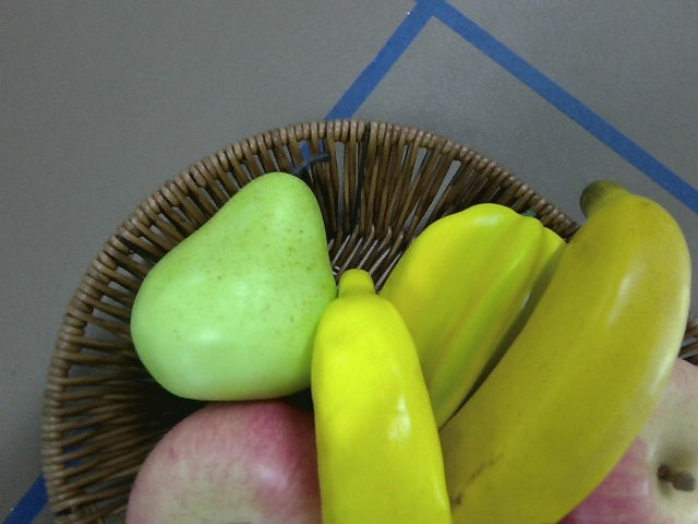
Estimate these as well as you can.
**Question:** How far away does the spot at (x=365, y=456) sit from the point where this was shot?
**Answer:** About 13.5 cm

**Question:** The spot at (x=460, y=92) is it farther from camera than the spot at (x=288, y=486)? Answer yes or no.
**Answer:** Yes

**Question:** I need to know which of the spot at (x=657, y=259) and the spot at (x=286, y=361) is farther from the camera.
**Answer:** The spot at (x=286, y=361)

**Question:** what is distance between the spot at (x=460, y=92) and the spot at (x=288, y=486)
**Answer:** About 19.9 cm

